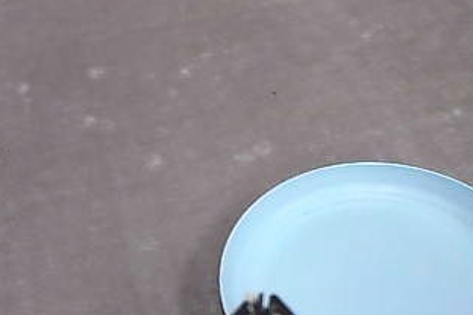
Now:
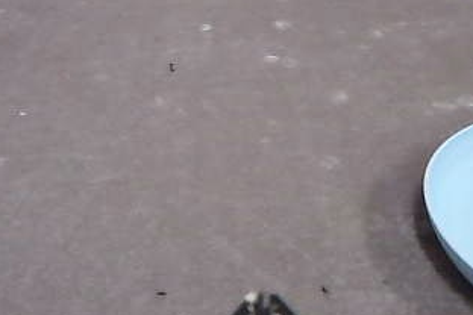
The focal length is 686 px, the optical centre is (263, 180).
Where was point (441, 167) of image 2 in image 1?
[234, 251]
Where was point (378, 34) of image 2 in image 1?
[185, 73]
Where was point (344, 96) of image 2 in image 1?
[159, 160]
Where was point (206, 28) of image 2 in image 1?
[24, 88]
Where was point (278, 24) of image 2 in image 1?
[92, 73]
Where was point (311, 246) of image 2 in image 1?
out of view
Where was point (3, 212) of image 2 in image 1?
out of view
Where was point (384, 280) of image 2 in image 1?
out of view
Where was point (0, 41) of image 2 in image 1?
out of view
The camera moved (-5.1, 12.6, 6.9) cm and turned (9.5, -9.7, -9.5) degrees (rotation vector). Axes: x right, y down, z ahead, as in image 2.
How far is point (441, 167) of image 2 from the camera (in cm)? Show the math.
In image 1: (234, 251)
Lens distortion: small
With the camera's turn undone = (234, 251) rotated by (-9.5, 9.7, 9.5) degrees = (330, 373)
Disparity in y = 373 - 167 = 206 px
Pixels from centre = 373 - 180 = 193 px
Depth = (focal length · move down - pixels from centre · move ahead) / disparity = (686 · 12.6 - 193 · 6.9) / 206 = (8643.6 - 1331.7) / 206 = 7311.9 / 206 = 35.5 cm
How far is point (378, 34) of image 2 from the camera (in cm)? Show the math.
In image 1: (185, 73)
Lens distortion: small
With the camera's turn undone = (185, 73) rotated by (-9.5, 9.7, 9.5) degrees = (311, 186)
Disparity in y = 186 - 34 = 152 px
Pixels from centre = 186 - 180 = 6 px
Depth = (focal length · move down - pixels from centre · move ahead) / disparity = (686 · 12.6 - 6 · 6.9) / 152 = (8643.6 - 41.4) / 152 = 8602.2 / 152 = 56.6 cm
